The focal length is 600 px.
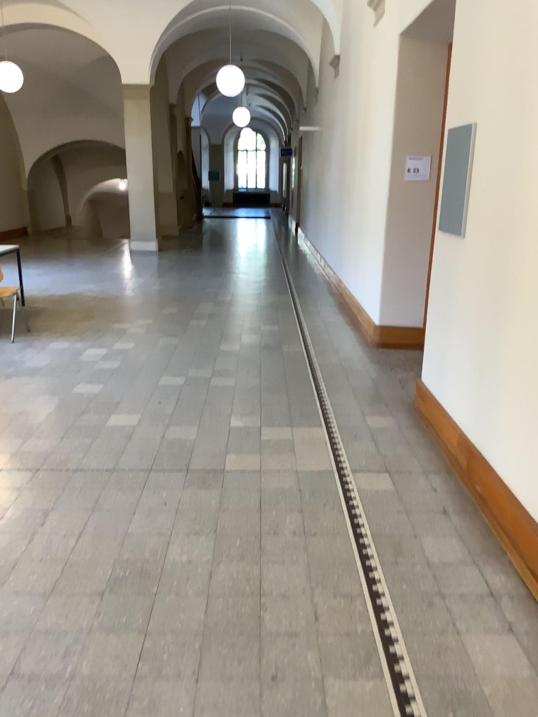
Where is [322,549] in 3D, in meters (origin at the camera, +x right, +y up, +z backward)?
(0.23, -0.83, -2.59)

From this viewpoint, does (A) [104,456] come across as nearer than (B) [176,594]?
No

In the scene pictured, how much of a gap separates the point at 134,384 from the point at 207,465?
56.1 inches

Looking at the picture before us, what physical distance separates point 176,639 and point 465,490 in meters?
1.69

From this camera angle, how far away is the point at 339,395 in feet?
14.3

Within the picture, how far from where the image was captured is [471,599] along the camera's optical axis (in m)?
2.30

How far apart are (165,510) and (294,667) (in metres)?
1.12

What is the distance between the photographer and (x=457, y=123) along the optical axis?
3.39 m

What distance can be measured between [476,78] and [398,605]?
2616 millimetres

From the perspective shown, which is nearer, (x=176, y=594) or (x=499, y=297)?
(x=176, y=594)

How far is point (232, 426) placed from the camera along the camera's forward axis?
384 centimetres

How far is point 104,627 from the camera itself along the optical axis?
6.93 feet

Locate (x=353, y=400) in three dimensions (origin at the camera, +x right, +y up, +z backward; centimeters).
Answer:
(61, -30, -427)

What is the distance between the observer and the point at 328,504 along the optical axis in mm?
2940

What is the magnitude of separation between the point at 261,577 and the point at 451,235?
7.24ft

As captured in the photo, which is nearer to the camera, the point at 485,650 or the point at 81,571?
the point at 485,650

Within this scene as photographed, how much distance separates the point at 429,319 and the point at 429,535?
162cm

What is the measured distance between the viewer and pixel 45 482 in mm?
3118

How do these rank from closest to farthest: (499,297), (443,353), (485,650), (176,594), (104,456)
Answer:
(485,650)
(176,594)
(499,297)
(104,456)
(443,353)

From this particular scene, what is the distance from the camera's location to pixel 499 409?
9.18 ft

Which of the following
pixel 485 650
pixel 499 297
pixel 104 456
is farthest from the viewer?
pixel 104 456

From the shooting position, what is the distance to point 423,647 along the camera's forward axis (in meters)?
2.06

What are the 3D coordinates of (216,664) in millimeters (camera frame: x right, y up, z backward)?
(-172, -997, -1953)
